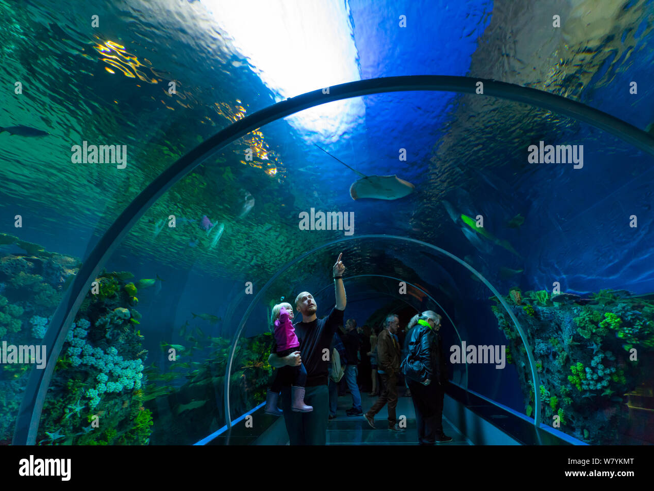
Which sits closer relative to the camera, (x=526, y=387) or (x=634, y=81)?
(x=634, y=81)

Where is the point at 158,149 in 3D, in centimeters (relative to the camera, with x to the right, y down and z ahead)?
(-211, -120, 467)

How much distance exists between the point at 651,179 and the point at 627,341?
93.2 inches

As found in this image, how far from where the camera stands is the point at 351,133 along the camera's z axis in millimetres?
5344

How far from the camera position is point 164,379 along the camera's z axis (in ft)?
20.2

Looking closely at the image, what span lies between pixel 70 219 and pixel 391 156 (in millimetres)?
5592

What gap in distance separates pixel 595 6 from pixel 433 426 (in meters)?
5.55

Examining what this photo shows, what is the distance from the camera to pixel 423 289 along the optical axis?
44.2 ft

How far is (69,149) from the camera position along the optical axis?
4679 millimetres

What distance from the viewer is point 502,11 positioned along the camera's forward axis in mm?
3463

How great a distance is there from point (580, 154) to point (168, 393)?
7042 mm

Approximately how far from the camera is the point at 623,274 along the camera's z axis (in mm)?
5283

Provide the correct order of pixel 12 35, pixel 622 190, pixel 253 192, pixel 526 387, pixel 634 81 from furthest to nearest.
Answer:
pixel 526 387 → pixel 253 192 → pixel 622 190 → pixel 634 81 → pixel 12 35

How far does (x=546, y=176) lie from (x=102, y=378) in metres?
6.53

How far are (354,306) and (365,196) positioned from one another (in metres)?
14.6

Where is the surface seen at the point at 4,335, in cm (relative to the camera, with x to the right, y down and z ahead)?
(-582, 162, 671)

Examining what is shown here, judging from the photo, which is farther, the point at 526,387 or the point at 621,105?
the point at 526,387

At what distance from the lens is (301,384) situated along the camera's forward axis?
343 centimetres

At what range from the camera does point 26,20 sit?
10.2ft

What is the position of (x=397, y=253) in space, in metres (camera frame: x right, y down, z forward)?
(2.09, 0.24, 11.05)

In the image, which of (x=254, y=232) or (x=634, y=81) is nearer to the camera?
(x=634, y=81)

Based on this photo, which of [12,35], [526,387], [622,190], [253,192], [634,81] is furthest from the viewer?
[526,387]

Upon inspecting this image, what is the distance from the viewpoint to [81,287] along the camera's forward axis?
3.47 meters
